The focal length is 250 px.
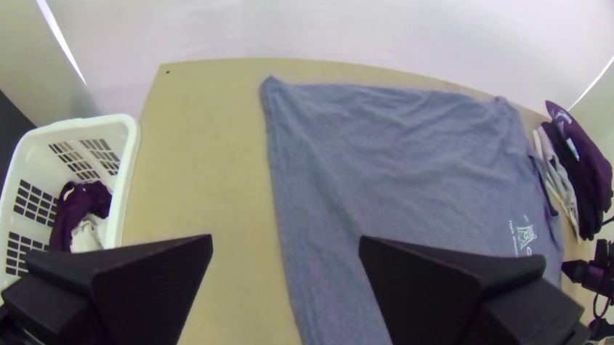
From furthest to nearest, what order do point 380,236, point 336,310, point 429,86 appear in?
point 429,86 → point 380,236 → point 336,310

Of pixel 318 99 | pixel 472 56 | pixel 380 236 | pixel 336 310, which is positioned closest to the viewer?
pixel 336 310

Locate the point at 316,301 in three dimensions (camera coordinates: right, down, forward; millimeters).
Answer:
(13, 147, 260)

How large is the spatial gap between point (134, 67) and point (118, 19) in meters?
0.16

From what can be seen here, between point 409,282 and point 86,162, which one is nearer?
point 409,282

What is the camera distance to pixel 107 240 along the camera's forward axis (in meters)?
0.24

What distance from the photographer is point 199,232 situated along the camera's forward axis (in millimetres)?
276

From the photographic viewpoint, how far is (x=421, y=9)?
421 millimetres

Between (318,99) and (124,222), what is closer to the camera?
(124,222)

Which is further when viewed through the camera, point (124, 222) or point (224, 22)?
point (224, 22)

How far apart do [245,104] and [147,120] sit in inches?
6.40

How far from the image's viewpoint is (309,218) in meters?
0.30

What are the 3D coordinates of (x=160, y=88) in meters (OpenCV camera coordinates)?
(-0.249, -0.148, 0.361)

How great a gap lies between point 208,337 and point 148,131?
30.3 centimetres

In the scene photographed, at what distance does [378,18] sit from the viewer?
0.45m

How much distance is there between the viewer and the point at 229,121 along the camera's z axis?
34.6 cm

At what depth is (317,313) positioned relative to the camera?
255 mm

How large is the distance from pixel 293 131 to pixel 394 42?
371 millimetres

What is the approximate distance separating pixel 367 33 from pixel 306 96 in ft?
0.86

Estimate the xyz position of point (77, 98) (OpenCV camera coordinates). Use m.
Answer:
(-0.781, -0.267, 0.562)

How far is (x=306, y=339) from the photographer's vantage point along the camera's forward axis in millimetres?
240

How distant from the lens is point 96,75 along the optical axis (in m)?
0.50

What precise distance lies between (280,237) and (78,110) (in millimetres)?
925
